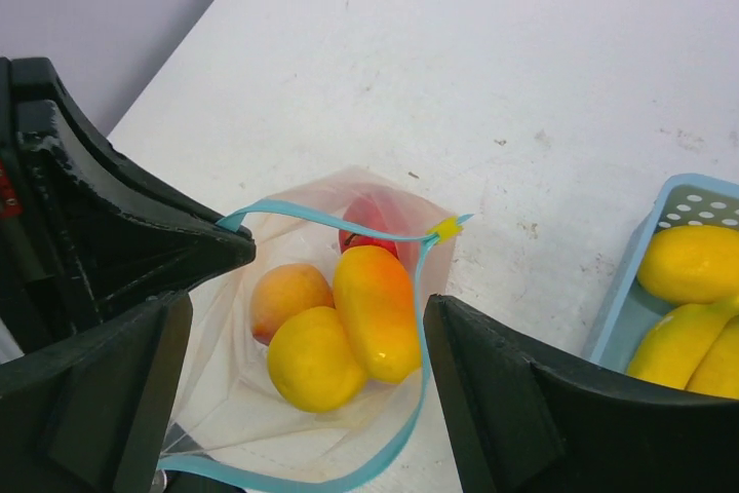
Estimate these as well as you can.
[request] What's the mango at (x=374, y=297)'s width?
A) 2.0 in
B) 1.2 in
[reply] A)
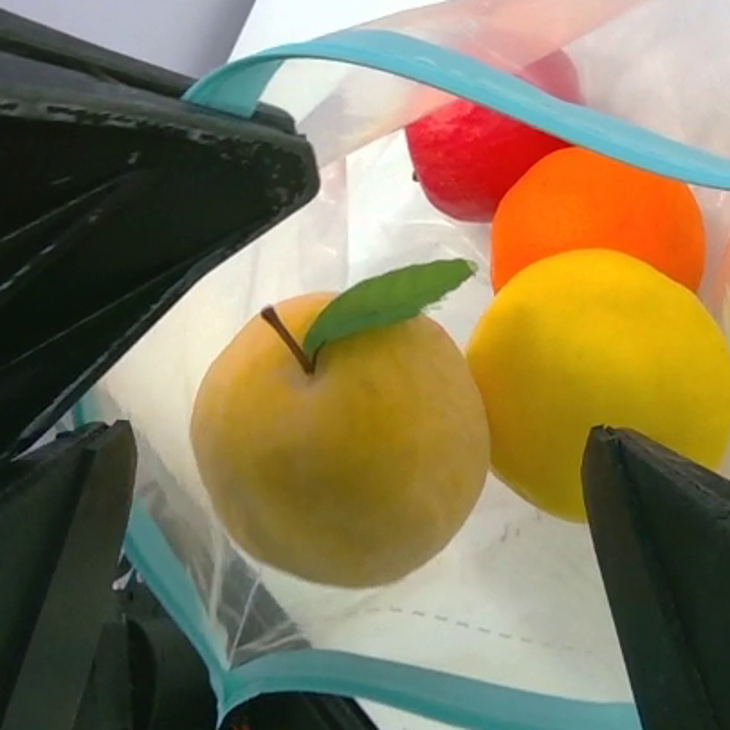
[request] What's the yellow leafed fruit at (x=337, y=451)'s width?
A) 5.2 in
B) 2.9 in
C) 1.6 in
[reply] B)
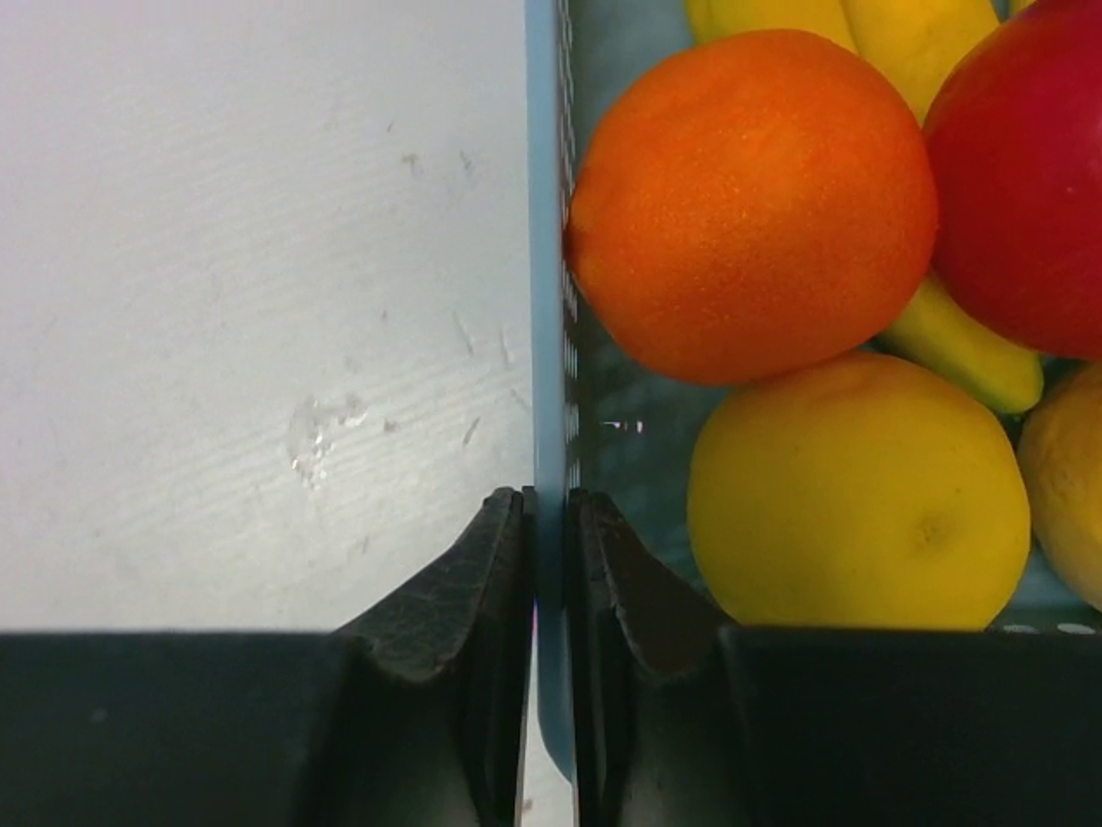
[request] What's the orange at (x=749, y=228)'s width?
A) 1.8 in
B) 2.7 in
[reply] B)
